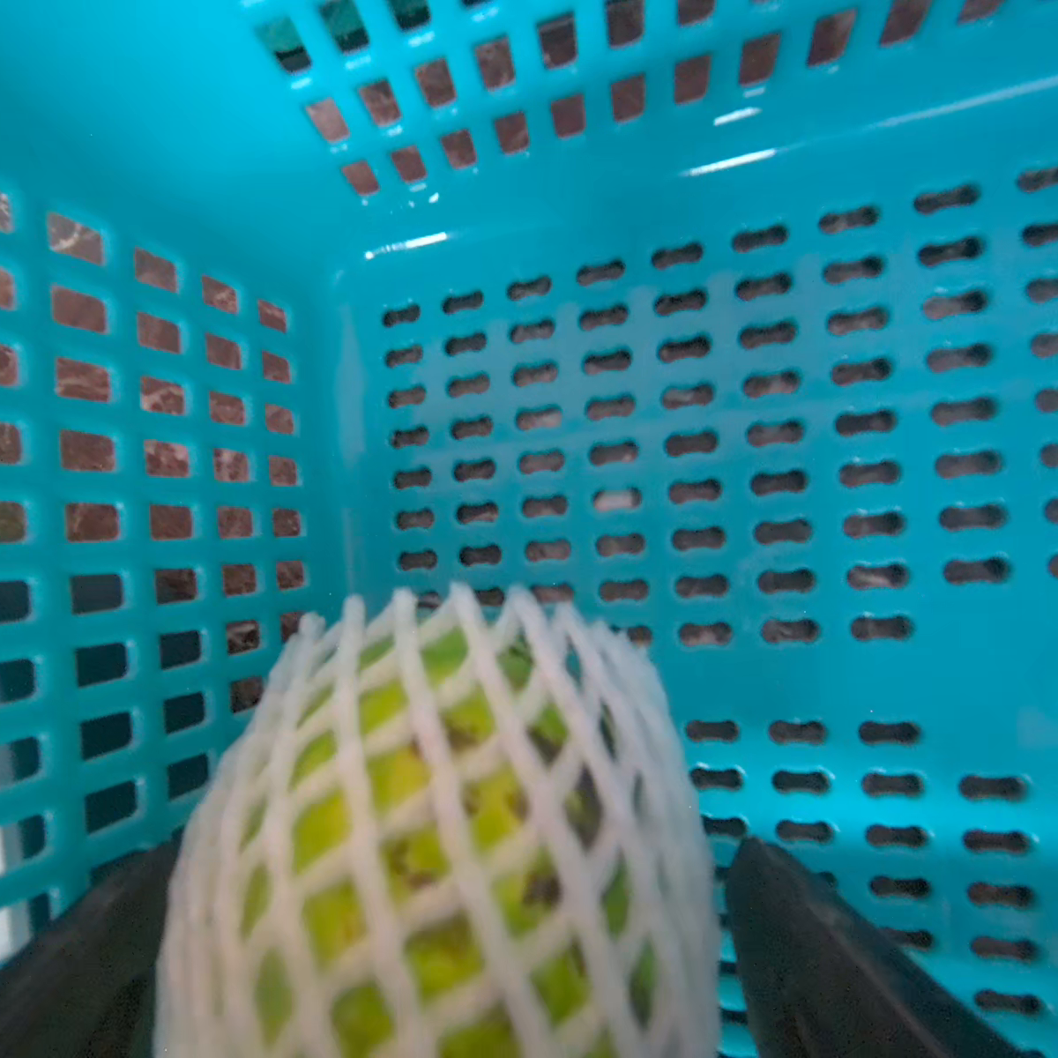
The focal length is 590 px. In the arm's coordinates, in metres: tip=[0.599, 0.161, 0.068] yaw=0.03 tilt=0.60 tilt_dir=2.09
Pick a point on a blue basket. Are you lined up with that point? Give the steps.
Blue basket: at (980, 413)
Spot straight below the gripper: (502, 798)
Error right in the image ≈ 0.089 m
Error up in the image ≈ 0.073 m
Image right, in the arm's axes = (cos(yaw), sin(yaw)) = (cos(0.03), sin(0.03)) = (1.000, 0.030)
Image up, in the arm's axes = (-sin(yaw), cos(yaw)) = (-0.030, 1.000)
Move = error right × image right + error up × image up = 0.089 × (1.000, 0.030) + 0.073 × (-0.030, 1.000) = (0.087, 0.076) m
Target = tip + move = (0.599, 0.161) + (0.087, 0.076) = (0.686, 0.237) m
Distance to move = √(0.087² + 0.076²) = 0.116 m
Lined up (within 0.02 m)? 0.116 ≥ 0.02, so no
